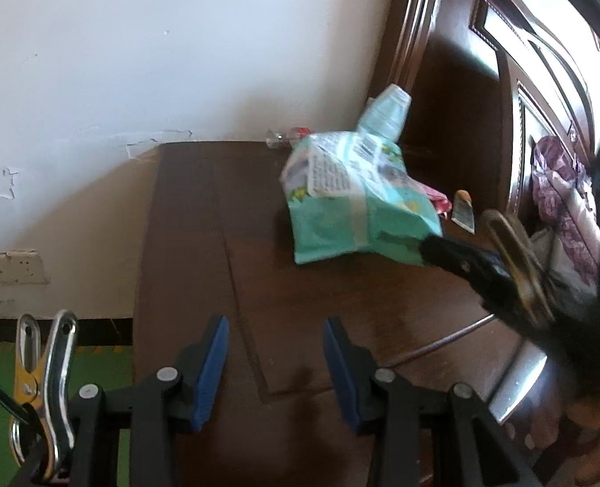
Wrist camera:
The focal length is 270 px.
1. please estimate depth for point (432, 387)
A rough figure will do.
14 centimeters.
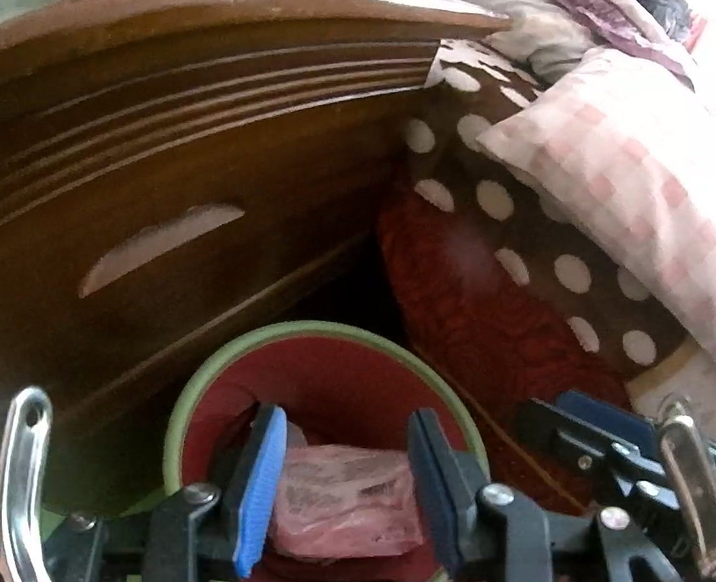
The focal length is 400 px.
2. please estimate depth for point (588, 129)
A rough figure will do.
20 centimeters.
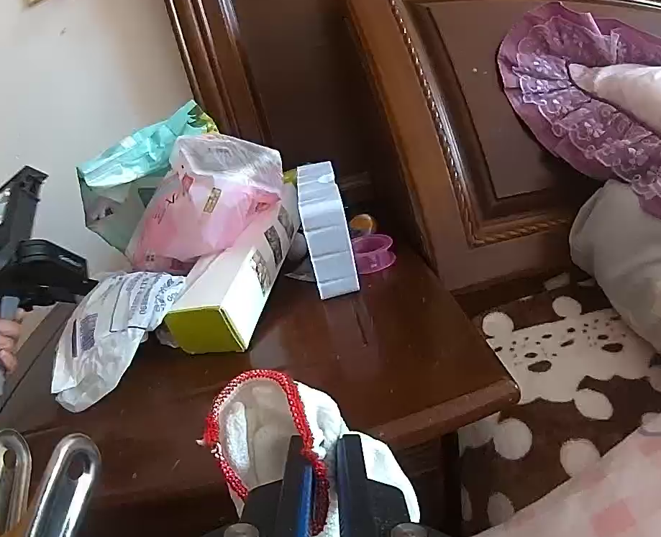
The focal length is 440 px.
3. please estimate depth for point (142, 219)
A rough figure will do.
33 centimeters.
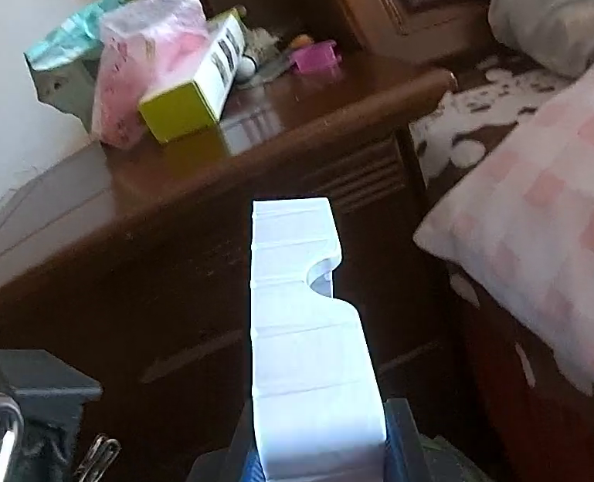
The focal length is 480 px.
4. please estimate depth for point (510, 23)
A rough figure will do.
38 centimeters.
